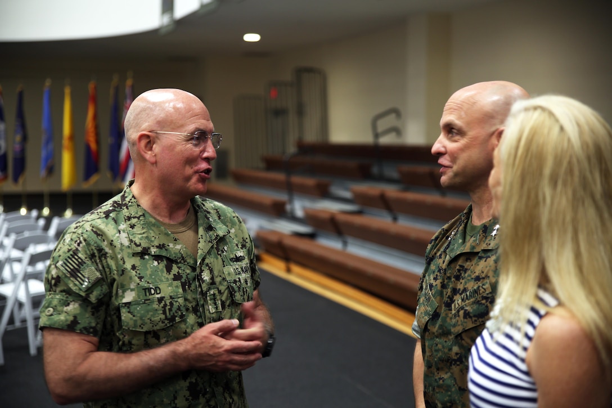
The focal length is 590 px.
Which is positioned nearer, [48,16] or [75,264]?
[75,264]

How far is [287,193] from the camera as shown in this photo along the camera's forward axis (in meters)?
9.77

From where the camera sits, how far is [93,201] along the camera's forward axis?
47.9 feet

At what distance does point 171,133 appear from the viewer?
5.58ft

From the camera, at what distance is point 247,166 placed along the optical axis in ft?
46.9

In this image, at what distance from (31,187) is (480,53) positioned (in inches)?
476

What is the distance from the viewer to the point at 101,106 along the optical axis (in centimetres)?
1542

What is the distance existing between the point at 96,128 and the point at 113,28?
6.55 ft

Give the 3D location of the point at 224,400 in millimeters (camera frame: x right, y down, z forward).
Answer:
(-227, 548, 1658)

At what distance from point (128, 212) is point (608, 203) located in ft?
3.95

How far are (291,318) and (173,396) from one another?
3801 mm

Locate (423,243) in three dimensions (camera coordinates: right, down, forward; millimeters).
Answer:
(1082, 362, 5453)

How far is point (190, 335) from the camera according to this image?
1.56 m

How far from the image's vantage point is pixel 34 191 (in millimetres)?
15352

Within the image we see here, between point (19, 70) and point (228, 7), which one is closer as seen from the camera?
point (228, 7)

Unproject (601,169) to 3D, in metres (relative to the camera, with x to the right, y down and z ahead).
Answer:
(0.52, -0.06, 1.05)

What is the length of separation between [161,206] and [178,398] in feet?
1.77

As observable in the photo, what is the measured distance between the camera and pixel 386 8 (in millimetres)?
7680

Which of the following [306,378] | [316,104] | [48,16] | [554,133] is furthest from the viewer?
[316,104]

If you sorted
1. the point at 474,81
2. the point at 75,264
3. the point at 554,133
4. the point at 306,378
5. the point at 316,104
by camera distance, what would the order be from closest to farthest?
the point at 554,133 < the point at 75,264 < the point at 306,378 < the point at 474,81 < the point at 316,104

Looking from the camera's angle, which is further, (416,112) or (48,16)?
(48,16)

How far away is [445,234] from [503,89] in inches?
17.2

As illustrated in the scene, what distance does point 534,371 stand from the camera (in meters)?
1.03
